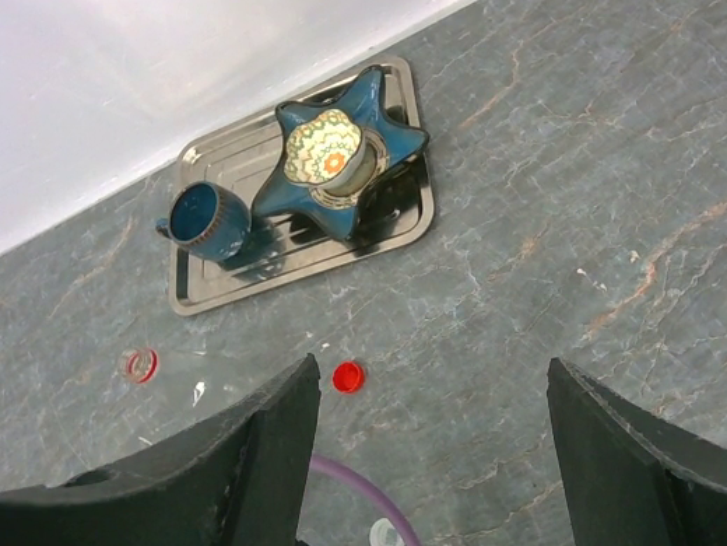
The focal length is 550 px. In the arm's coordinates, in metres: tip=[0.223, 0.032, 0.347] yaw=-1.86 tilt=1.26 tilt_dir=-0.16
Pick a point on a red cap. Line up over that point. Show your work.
Red cap: at (350, 374)
Going straight down, the gripper lands at: (589, 458)
Error right in the image ≈ -0.221 m
Error up in the image ≈ 0.089 m
Image right, in the arm's axes = (cos(yaw), sin(yaw)) = (cos(-1.86), sin(-1.86)) = (-0.285, -0.958)
Image up, in the arm's axes = (-sin(yaw), cos(yaw)) = (0.958, -0.285)
Move = error right * image right + error up * image up = -0.221 * (-0.285, -0.958) + 0.089 * (0.958, -0.285) = (0.148, 0.186) m
Goal = tip + move = (0.223, 0.032) + (0.148, 0.186) = (0.371, 0.218) m
Length of the move = sqrt(0.148^2 + 0.186^2) = 0.238 m
Lined up already (within 0.02 m)? 0.238 >= 0.02, so no
